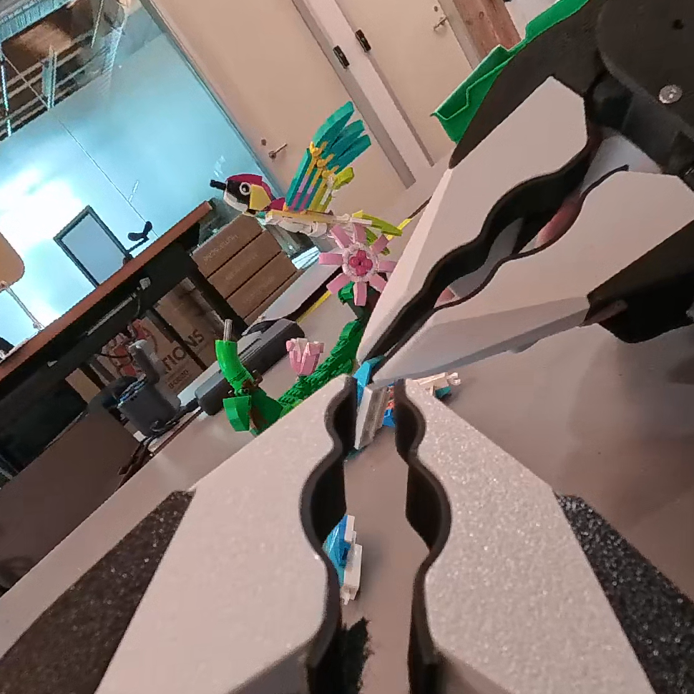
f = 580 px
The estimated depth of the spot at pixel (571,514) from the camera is 8.7 centimetres.
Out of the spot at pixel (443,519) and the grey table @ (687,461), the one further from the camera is the grey table @ (687,461).
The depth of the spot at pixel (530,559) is 7.8 centimetres.
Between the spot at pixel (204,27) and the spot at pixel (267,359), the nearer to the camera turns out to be the spot at pixel (267,359).
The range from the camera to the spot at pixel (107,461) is 68.4 centimetres.
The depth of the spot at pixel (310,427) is 11.1 centimetres.
